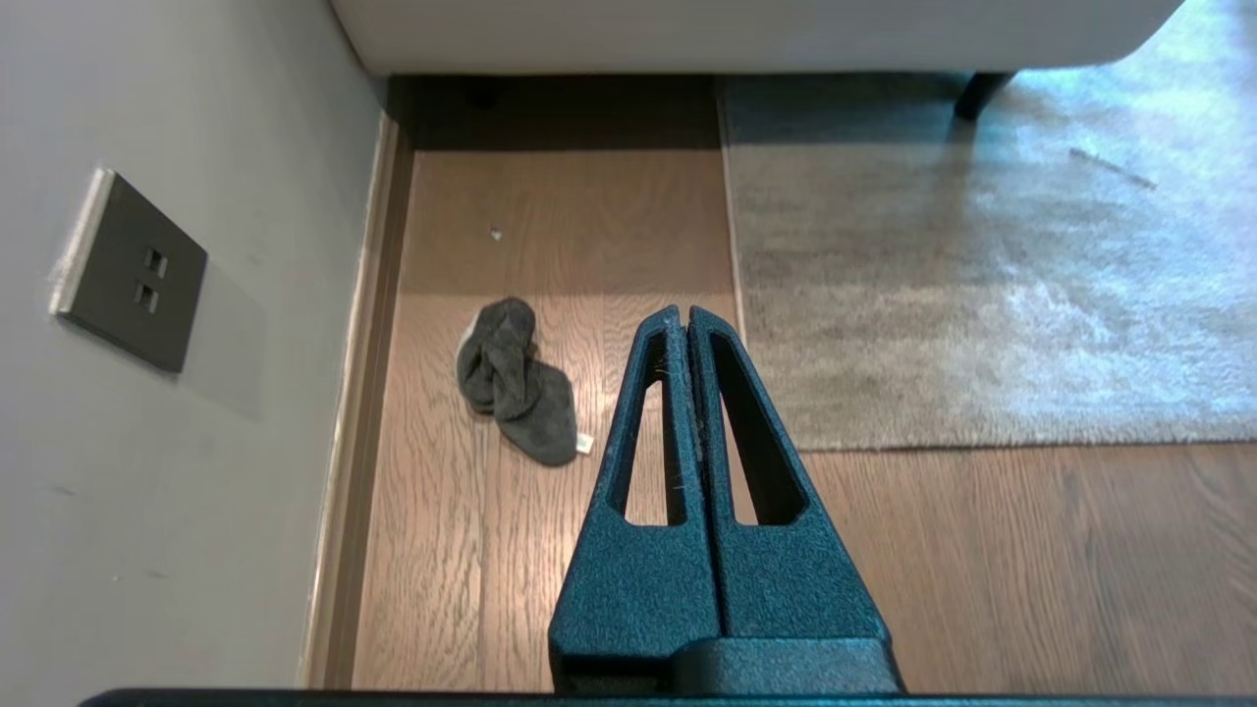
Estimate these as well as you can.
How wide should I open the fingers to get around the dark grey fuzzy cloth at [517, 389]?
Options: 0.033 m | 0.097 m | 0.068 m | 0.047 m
0.097 m
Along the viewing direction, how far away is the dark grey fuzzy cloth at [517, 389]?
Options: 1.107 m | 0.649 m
0.649 m
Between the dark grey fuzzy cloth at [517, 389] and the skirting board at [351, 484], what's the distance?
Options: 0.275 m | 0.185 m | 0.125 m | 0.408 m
0.185 m
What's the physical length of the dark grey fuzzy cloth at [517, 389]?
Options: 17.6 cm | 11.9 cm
17.6 cm
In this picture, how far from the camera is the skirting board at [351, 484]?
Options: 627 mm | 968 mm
627 mm
